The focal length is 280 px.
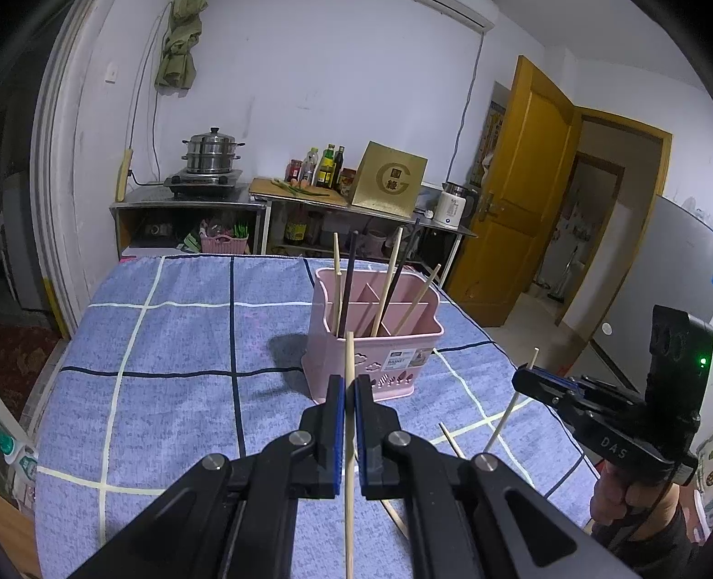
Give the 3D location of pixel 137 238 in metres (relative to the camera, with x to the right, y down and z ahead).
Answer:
(-1.069, -0.277, 1.055)

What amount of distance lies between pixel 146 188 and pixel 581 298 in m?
3.80

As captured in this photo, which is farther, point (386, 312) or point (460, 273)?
point (460, 273)

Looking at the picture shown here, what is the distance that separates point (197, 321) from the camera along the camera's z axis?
38.3 centimetres

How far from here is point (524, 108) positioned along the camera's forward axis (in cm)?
118.5

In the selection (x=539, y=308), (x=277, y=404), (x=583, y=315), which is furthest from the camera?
(x=539, y=308)

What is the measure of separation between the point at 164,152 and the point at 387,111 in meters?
1.32

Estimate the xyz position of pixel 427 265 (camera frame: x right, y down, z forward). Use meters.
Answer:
(0.461, -0.162, 1.792)

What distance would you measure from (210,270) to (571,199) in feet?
13.34

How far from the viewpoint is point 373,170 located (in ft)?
3.89

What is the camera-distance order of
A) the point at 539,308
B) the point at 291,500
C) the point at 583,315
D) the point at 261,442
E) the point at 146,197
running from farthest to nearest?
the point at 539,308, the point at 583,315, the point at 146,197, the point at 261,442, the point at 291,500

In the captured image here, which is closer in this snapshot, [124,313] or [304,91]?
[124,313]

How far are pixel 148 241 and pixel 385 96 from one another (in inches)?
59.73

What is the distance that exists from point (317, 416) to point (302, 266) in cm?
53.3

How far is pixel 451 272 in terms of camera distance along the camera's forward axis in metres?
1.68

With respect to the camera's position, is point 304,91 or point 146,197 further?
point 304,91

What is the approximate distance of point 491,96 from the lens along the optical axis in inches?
57.52

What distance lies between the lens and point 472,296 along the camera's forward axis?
181.9cm

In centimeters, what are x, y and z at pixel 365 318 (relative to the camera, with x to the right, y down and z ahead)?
(1.0, 3.4, 32.7)

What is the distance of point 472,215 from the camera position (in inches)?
54.90

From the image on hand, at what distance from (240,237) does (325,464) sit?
125.1 centimetres

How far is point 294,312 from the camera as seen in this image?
46.8cm

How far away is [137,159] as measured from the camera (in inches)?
37.33
